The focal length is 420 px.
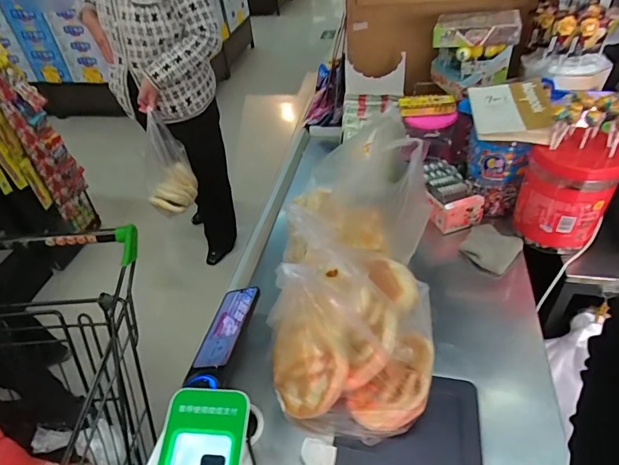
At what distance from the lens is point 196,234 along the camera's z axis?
242.5 cm

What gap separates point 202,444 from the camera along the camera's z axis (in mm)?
571

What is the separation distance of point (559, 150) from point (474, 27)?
0.33 metres

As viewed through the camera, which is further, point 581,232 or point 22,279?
point 22,279

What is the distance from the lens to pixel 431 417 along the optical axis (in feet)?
1.99

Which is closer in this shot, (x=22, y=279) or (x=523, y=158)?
(x=523, y=158)

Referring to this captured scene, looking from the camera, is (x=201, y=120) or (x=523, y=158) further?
(x=201, y=120)

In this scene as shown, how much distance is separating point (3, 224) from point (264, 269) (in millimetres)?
1479

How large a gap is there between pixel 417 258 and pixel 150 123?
1040 mm

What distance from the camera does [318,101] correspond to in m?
1.32

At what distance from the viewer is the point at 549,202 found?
747 mm

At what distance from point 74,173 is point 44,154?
0.23 meters

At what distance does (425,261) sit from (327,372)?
0.43 meters

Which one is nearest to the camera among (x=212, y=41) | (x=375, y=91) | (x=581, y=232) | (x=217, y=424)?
(x=217, y=424)

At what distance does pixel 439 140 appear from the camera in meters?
0.95

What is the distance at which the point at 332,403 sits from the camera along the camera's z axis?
0.58 meters

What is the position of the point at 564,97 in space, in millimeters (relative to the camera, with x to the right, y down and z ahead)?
(546, -288, 896)

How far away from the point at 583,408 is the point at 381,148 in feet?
1.75

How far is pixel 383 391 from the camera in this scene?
0.57m

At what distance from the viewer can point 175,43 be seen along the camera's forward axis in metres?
1.39

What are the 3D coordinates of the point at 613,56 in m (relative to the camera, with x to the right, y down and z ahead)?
(0.643, -0.372, 0.885)

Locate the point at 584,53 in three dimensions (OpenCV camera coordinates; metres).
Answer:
(0.553, -0.359, 0.841)

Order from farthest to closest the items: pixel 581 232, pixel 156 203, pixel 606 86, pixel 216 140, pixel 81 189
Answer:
pixel 81 189, pixel 216 140, pixel 156 203, pixel 606 86, pixel 581 232
